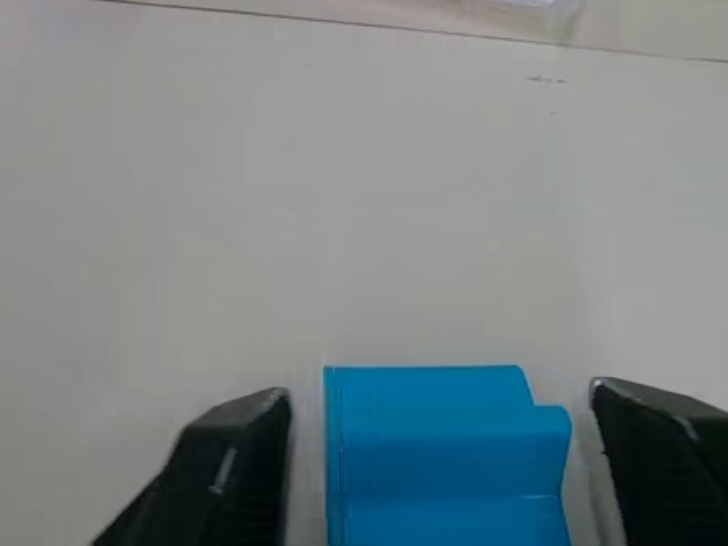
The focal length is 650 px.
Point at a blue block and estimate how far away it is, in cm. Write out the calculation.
Pixel: (445, 484)
Opposite edges: (327, 487), (563, 482)
Apparent span = √((563 − 327)² + (487 − 482)²) = 236 px
Actual span ≈ 3.1 cm
Distance = focal length × actual span ÷ apparent span = 650 × 3.1 ÷ 236 = 8.5 cm
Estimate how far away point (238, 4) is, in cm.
18.1
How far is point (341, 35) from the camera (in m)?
0.177
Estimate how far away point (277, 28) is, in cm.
17.7
